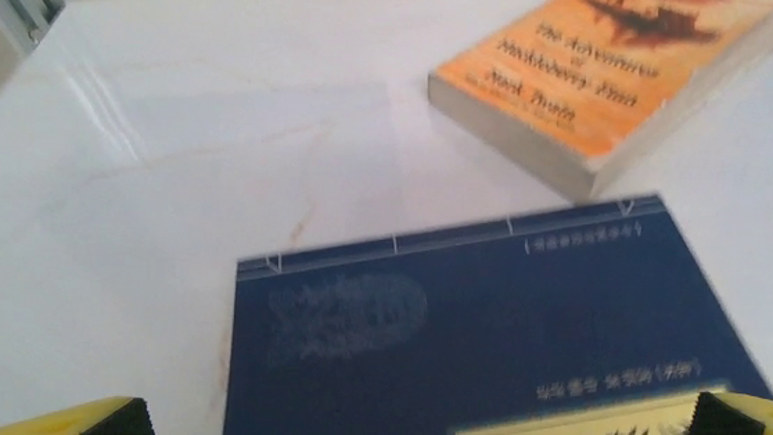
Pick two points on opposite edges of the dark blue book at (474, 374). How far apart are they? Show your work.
Physical size ~ 18.6 cm
Opposite edges: (230, 374), (761, 374)
Size in pixels = 761 - 230 = 531 px
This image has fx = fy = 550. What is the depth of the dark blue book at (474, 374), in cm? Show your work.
Distance from the camera = focal length * physical size / size in pixels = 550 * 18.6 / 531 = 19.3 cm
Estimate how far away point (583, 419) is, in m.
0.18
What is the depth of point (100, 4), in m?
0.39
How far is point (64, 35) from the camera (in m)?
0.37
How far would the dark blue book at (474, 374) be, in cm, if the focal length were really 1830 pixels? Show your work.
Distance from the camera = focal length * physical size / size in pixels = 1830 * 18.6 / 531 = 64.1 cm
